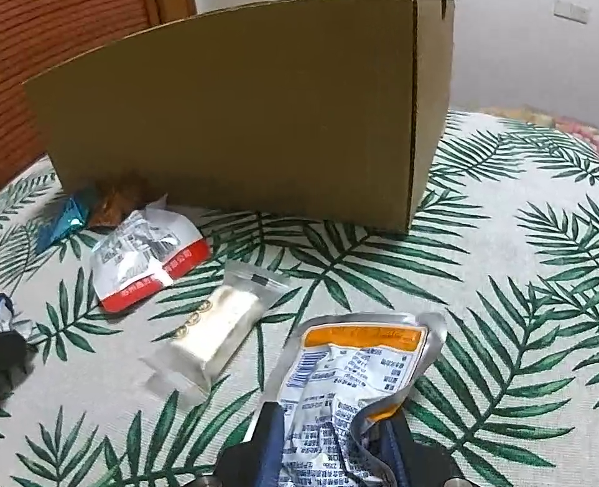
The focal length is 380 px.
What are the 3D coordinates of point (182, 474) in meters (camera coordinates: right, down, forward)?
(-0.043, 0.078, 0.112)

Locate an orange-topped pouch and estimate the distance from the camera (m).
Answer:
(353,363), 0.119 m

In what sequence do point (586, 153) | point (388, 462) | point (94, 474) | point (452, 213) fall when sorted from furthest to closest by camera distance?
1. point (586, 153)
2. point (452, 213)
3. point (94, 474)
4. point (388, 462)

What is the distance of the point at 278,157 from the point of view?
202 mm

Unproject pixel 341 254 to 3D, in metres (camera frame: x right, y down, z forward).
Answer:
(0.021, 0.006, 0.196)

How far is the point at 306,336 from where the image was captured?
0.140m

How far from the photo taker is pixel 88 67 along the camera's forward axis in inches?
7.98

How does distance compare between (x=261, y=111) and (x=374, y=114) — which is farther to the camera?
(x=261, y=111)

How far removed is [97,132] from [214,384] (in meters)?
0.203

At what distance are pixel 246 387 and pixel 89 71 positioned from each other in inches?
8.55

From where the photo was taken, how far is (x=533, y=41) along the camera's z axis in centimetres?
143.0

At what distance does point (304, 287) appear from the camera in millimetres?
179

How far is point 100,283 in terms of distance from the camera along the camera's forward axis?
18.5 cm

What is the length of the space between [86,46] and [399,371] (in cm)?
113.8

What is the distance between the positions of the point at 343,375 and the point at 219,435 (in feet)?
0.169

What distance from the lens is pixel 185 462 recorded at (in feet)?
0.379

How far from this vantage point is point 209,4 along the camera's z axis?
74.77 inches

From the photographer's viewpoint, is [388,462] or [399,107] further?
[399,107]
